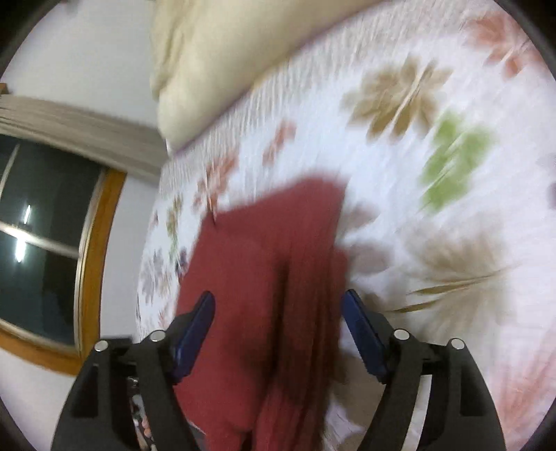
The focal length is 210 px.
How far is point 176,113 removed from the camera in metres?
0.514

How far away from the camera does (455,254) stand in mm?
89

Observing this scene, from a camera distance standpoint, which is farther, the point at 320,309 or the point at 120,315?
the point at 120,315

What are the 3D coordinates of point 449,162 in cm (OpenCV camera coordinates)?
(11.4, -4.9, 10.0)

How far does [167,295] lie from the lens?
18.06 inches

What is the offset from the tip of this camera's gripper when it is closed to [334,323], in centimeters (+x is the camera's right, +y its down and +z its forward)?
(3.9, 2.5, 0.8)

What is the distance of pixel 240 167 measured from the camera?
34.8cm

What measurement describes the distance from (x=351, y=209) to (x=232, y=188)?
23.9 cm

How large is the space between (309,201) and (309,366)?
0.458ft

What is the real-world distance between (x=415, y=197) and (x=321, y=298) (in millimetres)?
99

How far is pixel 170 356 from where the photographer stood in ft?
0.214

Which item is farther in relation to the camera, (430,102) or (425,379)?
(430,102)

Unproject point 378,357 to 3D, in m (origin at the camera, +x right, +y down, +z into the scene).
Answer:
(0.038, 0.046, 0.064)

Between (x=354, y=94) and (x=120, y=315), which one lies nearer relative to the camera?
(x=354, y=94)

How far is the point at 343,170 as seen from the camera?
174 millimetres

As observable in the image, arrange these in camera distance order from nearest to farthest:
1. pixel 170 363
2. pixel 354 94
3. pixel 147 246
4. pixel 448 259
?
pixel 170 363 < pixel 448 259 < pixel 354 94 < pixel 147 246

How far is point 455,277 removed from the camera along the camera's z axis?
86mm

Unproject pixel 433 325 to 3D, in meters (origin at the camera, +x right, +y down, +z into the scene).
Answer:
(0.087, 0.049, 0.088)

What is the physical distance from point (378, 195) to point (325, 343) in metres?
0.114

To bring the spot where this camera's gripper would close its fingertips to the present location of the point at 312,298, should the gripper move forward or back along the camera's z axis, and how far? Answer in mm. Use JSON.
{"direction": "forward", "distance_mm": 25}

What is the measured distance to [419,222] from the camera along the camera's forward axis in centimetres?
11.3

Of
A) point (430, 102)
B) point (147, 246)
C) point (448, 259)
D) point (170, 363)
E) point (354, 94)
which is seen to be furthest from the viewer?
point (147, 246)

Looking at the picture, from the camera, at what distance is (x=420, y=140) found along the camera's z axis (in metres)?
0.121

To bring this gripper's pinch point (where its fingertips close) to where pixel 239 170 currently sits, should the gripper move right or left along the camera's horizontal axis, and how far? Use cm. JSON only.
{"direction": "left", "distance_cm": 6.5}

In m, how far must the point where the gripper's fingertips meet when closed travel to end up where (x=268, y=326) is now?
0.051

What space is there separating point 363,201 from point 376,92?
0.426ft
